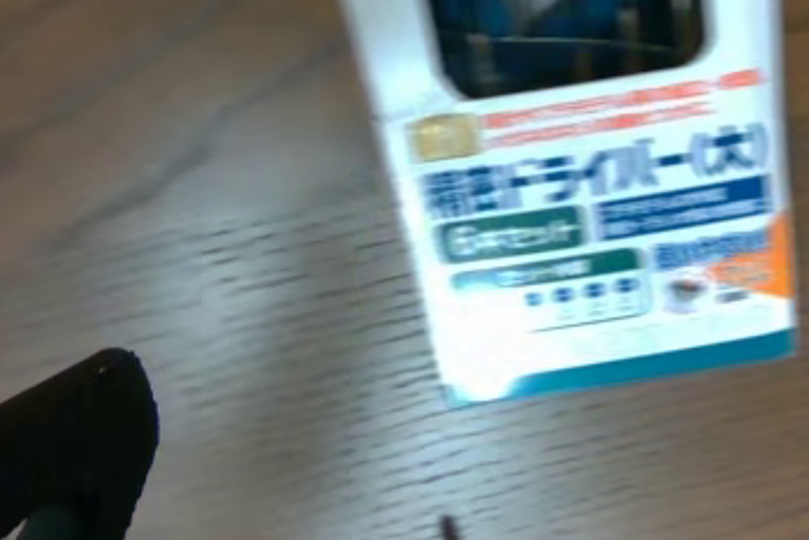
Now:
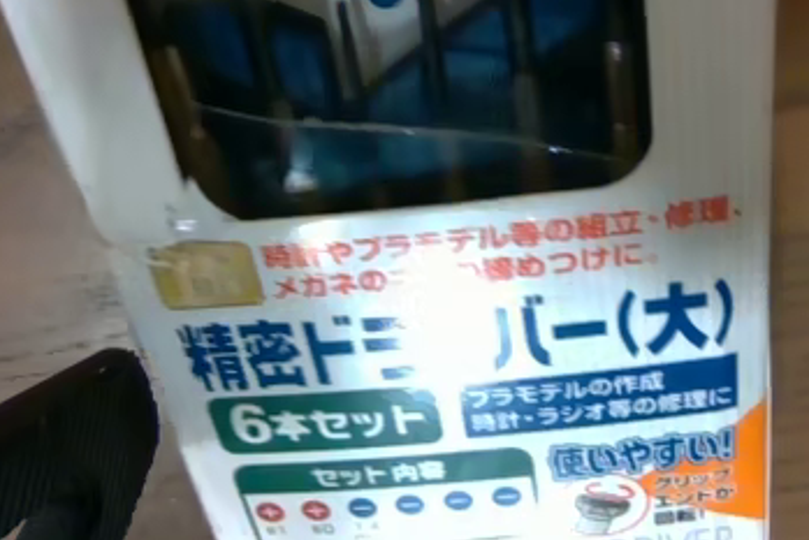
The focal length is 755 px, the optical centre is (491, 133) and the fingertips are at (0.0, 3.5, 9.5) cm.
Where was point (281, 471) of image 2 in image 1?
[482, 274]
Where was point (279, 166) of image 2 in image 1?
[486, 67]
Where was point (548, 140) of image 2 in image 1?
[643, 41]
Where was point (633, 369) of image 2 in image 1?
[705, 186]
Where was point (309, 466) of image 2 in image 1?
[500, 270]
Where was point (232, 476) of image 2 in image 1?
[450, 281]
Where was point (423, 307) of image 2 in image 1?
[576, 149]
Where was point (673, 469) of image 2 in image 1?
[732, 259]
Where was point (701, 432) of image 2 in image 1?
[749, 231]
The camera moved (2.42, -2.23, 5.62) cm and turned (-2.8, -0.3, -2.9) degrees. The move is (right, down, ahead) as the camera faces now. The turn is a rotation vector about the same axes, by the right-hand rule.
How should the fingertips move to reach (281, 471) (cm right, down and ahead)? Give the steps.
Same point in image 1: (482, 274)
Lens distortion: small
Without the rotation = (482, 274) rotated by (2.8, 0.3, 2.9) degrees = (480, 236)
Parallax in y = 236 - 471 = -235 px
Pixels from centre = 236 - 133 = 103 px
Depth = (focal length * move down - pixels from centre * move ahead) / parallax = (755 * (-2.23) - 103 * 5.62) / (-235) = (-1683.65 - 578.86) / (-235) = -2262.51 / (-235) = 9.6 cm
Right of the camera = (x - centre x) * depth / focal length = (281 - 491) * 9.6 / 755 = -2.7 cm
Down from the camera = (y - centre y) * depth / focal length = (471 - 133) * 9.6 / 755 = 4.3 cm
Offset = (right, down, depth) - fingertips = (-2.7, 4.3, 9.6) - (0.0, 3.5, 9.5) = (-2.7, 0.8, 0.1) cm
Would the fingertips close on that exact spot? maybe
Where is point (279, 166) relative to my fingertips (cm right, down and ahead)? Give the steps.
Same point in image 1: (486, 67)
Lens distortion: small
Without the rotation = (486, 67) rotated by (2.8, 0.3, 2.9) degrees = (494, 30)
Parallax in x = 494 - 279 = 215 px
Pixels from centre = 494 - 491 = 3 px
Depth = (focal length * move right - pixels from centre * move ahead) / parallax = (755 * 2.42 - 3 * 5.62) / 215 = (1827.1 - 16.86) / 215 = 1810.24 / 215 = 8.4 cm
Right of the camera = (x - centre x) * depth / focal length = (279 - 491) * 8.4 / 755 = -2.4 cm
Down from the camera = (y - centre y) * depth / focal length = (166 - 133) * 8.4 / 755 = 0.4 cm
Offset = (right, down, depth) - fingertips = (-2.4, 0.4, 8.4) - (0.0, 3.5, 9.5) = (-2.4, -3.1, -1.1) cm
Would the fingertips close on that exact spot? no
